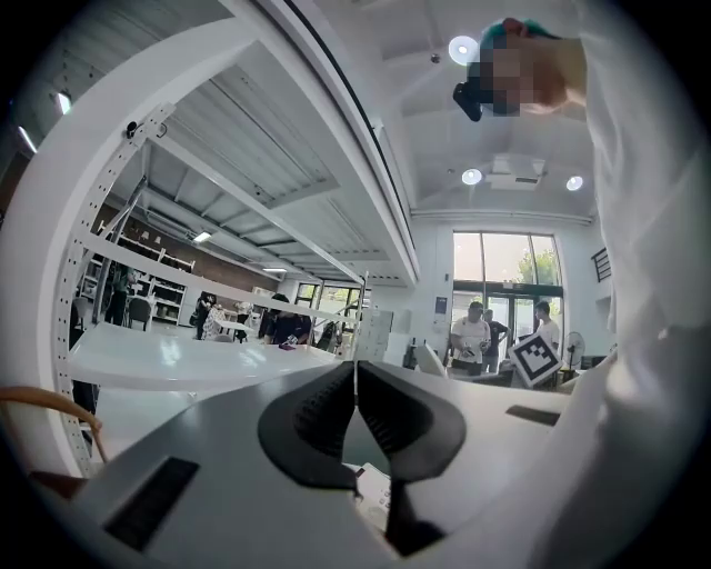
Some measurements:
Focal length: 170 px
The z-distance from the camera to pixel (239, 330) is 325 cm.
Measured from the camera, the farther of pixel (403, 200) and pixel (312, 333) is pixel (403, 200).
distance from pixel (403, 200) to pixel (346, 289) is roughly 336 cm
In this photo, of pixel (381, 348) and pixel (453, 237), the one closer to the camera is pixel (381, 348).
The distance between the lens and pixel (237, 350) is 103 cm.
